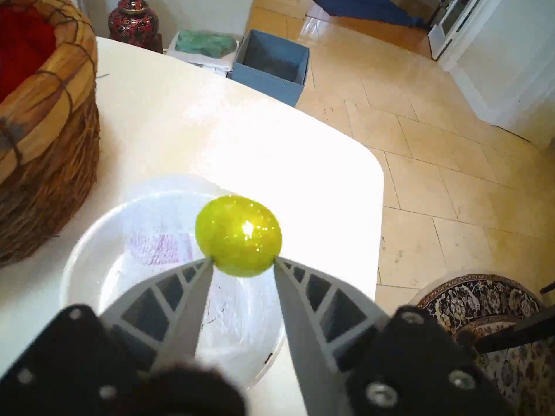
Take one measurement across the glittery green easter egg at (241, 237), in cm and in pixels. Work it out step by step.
Real span ~ 3.7 cm
Opposite edges: (208, 203), (270, 267)
Span in the image = sqrt((270 - 208)**2 + (267 - 203)**2) = 89 px
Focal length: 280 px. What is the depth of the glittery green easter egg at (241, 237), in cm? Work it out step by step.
Distance = focal length * real span / span in the image = 280 * 3.7 / 89 = 11.6 cm
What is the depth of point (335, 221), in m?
0.28
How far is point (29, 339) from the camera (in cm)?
17.1
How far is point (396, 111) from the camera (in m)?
1.92
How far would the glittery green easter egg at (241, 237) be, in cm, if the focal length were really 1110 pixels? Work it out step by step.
Distance = focal length * real span / span in the image = 1110 * 3.7 / 89 = 46.1 cm
